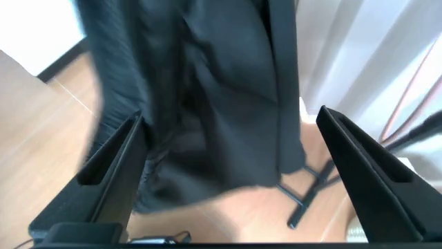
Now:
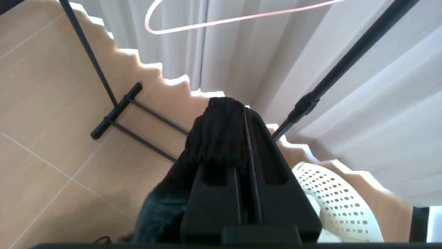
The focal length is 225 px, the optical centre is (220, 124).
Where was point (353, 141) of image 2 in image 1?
out of view
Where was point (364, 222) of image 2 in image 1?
out of view
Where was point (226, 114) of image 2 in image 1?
on the gripper
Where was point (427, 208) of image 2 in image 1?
out of view
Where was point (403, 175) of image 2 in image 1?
out of view
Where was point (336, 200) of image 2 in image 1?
out of view
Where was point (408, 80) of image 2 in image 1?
out of view
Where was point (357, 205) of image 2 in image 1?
out of view
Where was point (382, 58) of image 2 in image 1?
out of view
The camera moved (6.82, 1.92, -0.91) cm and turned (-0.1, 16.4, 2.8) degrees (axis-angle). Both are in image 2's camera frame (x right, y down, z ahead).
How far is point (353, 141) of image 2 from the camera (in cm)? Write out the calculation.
In image 1: out of view, so can't triangulate
Estimated depth: about 105.7 cm
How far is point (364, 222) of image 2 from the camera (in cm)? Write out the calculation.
In image 1: out of view, so can't triangulate
Estimated depth: about 92.1 cm
